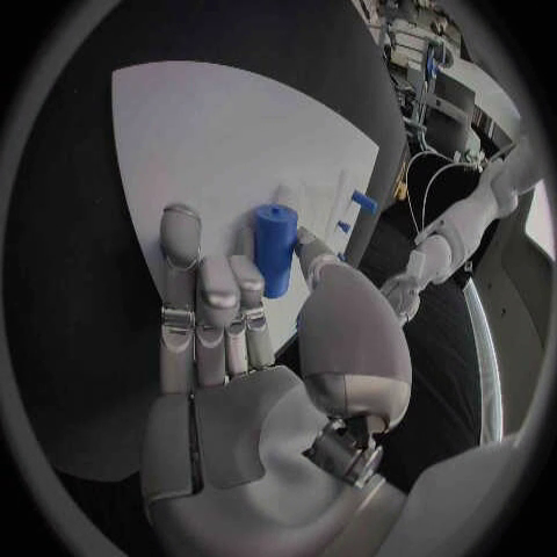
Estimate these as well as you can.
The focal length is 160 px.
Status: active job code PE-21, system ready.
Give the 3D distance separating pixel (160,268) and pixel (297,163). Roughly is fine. 131 mm
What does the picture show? A fisheye view of a grey robot hand at a blue cylinder above a white board.
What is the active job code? PE-21
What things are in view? A grey robot hand, a blue cylinder, some smaller blue pieces, a white board, a second robotic arm and some background equipment with cables.
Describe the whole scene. A grey robot hand reaches over a white board on a dark surface, with a blue cylinder between its thumb and fingers. Smaller blue pieces are near the board's right side. Another robotic arm is at the right, with cables and equipment behind it.
